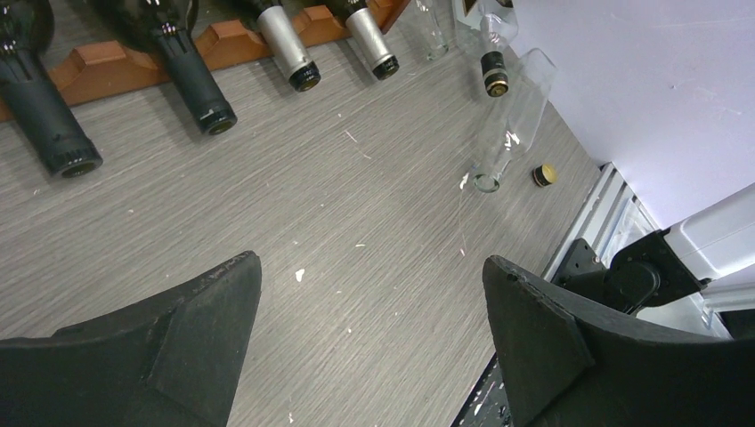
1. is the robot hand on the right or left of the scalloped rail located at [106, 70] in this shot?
right
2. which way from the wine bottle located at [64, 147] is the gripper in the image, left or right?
right
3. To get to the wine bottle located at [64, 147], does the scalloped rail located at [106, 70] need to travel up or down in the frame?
down
